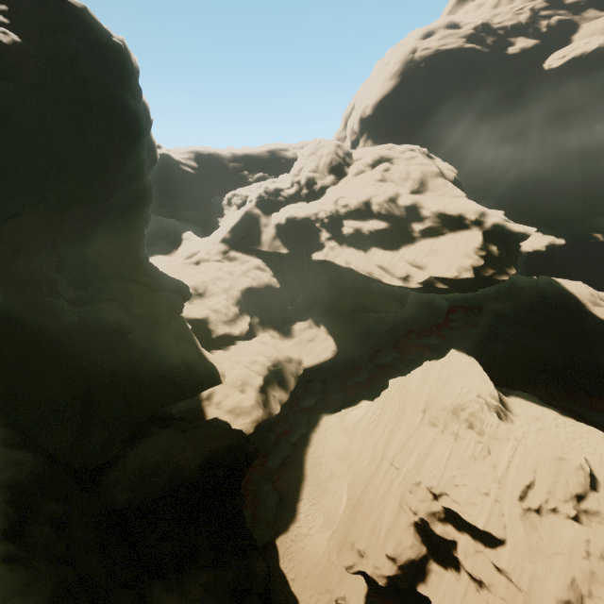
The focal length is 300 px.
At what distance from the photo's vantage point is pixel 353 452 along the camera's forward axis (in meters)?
24.9

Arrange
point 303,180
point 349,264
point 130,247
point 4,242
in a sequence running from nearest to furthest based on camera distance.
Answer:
1. point 4,242
2. point 130,247
3. point 349,264
4. point 303,180

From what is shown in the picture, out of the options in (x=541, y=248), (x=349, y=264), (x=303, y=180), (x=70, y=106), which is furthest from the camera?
(x=541, y=248)

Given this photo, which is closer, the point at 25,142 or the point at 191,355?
the point at 25,142

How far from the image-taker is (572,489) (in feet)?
50.2

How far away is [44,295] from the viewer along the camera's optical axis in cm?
1510

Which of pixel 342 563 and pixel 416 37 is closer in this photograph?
pixel 342 563

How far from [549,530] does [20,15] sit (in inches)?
1520

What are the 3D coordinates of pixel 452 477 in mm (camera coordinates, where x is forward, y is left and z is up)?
(16500, -8224, -9565)

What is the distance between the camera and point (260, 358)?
96.4ft

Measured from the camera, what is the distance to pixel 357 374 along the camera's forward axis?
36250 millimetres

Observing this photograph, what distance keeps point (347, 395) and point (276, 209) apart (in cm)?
2881

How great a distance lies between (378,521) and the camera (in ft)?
54.9

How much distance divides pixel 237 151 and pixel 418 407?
71042 millimetres

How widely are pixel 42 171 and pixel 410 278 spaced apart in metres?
27.3

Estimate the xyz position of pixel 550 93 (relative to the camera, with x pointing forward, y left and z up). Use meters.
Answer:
(57.12, -47.04, 39.36)

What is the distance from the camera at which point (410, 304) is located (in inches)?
1742

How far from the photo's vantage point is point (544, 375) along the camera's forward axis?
1225 inches

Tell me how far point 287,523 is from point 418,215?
3065 cm

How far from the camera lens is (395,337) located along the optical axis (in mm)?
43344

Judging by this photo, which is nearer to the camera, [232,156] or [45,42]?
[45,42]

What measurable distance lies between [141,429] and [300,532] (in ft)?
43.5

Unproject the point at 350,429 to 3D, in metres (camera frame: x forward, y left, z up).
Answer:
(26.69, -4.30, -11.30)
